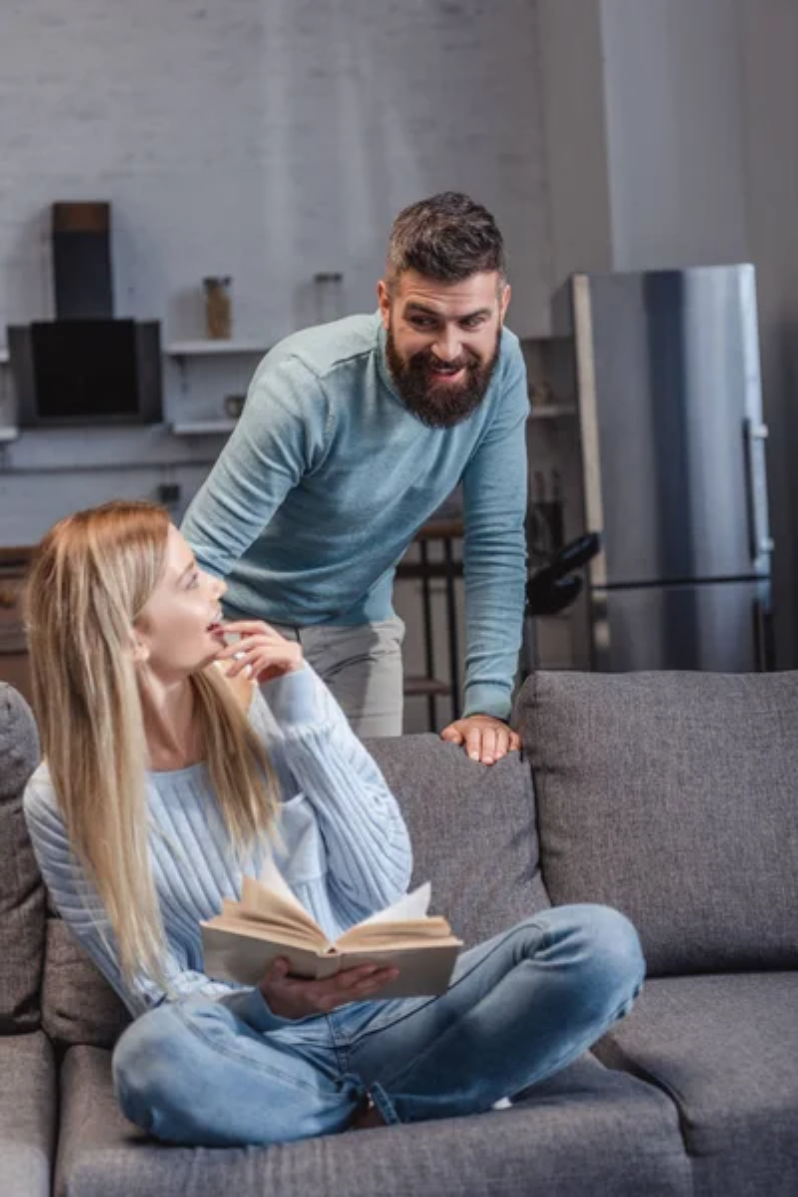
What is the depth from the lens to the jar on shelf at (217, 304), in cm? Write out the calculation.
Edge pixels: (216, 276), (217, 341)
True size across the view: about 31.3 cm
Apparent size = sqrt((217 - 216)^2 + (341 - 276)^2) = 65 px
Focal length: about 1700 px
Depth = focal length * true size / apparent size = 1700 * 31.3 / 65 = 818.6 cm
